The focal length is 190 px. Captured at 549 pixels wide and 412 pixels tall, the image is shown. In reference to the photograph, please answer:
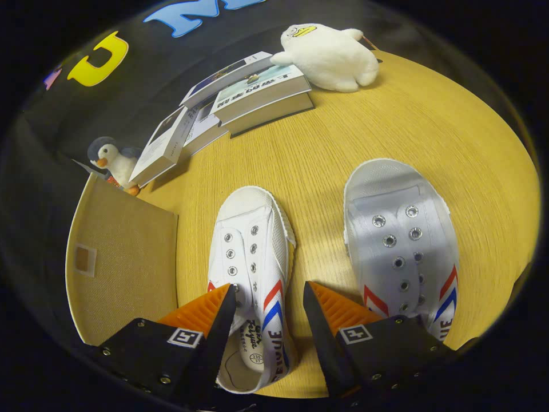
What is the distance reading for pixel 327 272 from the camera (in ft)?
0.535

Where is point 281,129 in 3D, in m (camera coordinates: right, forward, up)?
(0.012, 0.277, 0.140)

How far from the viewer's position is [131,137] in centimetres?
63.2

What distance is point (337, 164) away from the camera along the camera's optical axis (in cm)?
20.7

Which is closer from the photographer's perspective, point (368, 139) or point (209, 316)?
point (209, 316)

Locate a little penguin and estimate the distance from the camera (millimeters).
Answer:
[113,160], 367 millimeters

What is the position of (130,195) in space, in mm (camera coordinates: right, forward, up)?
(-214, 221, 20)

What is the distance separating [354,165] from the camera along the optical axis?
196 millimetres

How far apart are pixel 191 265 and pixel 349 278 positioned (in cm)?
21.2

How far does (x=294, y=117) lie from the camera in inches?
10.96

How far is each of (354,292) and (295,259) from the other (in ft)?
0.234

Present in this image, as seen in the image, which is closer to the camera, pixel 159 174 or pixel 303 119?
pixel 303 119

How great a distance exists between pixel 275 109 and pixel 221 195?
7.24 inches

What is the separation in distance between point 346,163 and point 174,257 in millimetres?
294

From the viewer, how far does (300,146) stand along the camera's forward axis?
24.3cm

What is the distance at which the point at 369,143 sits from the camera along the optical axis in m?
0.198

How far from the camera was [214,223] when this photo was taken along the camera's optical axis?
0.835 feet

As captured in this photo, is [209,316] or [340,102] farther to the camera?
[340,102]

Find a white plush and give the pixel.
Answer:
(328, 54)
